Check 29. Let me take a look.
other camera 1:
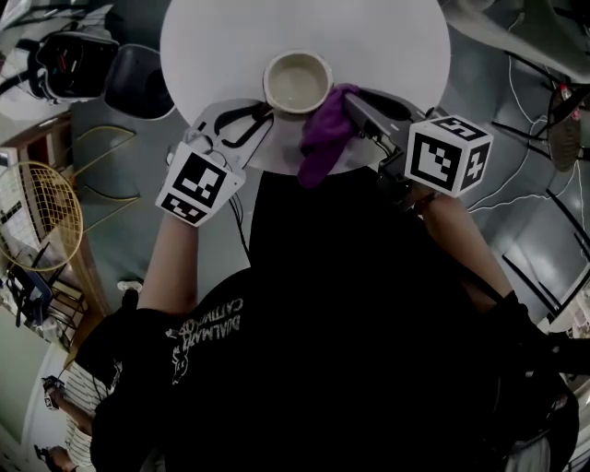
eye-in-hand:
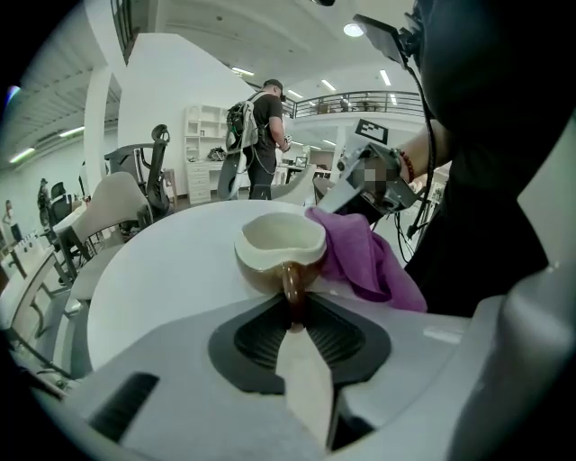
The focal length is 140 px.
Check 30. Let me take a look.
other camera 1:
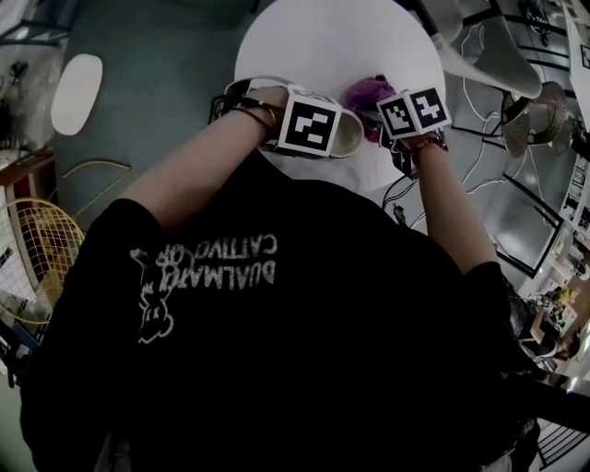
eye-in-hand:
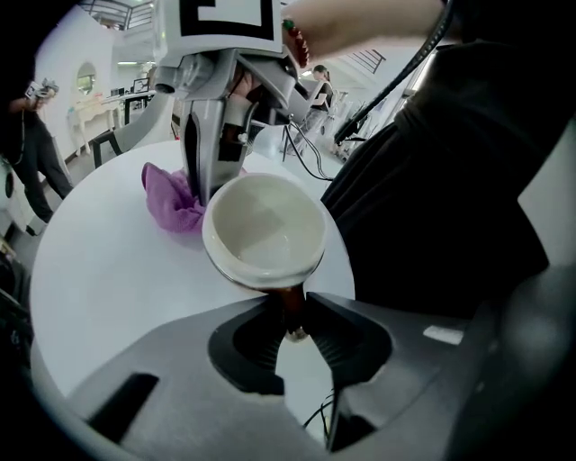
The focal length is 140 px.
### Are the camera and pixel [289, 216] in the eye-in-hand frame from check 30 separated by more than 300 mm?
no

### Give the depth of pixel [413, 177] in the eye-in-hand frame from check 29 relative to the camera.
~183 mm

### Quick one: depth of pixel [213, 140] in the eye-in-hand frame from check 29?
~2458 mm

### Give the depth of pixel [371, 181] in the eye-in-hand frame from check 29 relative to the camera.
~177 mm

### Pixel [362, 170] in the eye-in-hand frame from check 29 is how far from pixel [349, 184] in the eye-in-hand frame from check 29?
~31 mm

